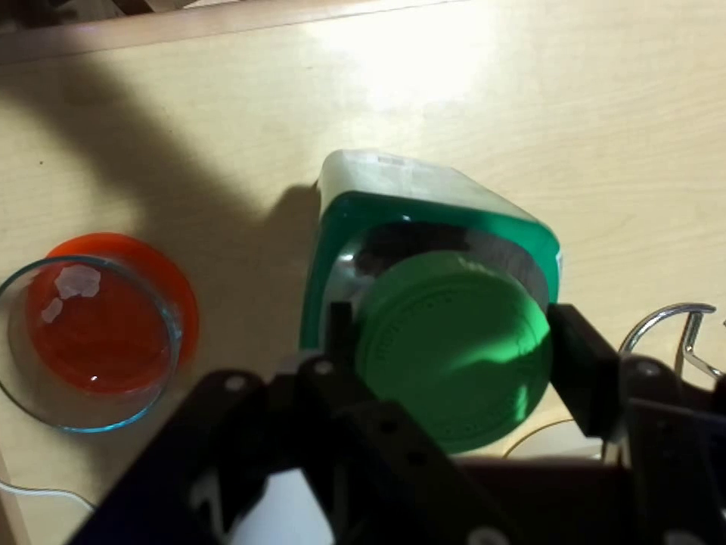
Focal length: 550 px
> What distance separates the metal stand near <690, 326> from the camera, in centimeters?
56.4 cm
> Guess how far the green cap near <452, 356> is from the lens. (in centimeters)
14.7 cm
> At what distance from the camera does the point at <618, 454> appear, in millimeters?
105 mm
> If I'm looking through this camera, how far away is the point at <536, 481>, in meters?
0.092 m
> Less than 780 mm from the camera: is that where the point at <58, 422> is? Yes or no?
yes
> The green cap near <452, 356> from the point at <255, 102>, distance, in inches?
15.2 in
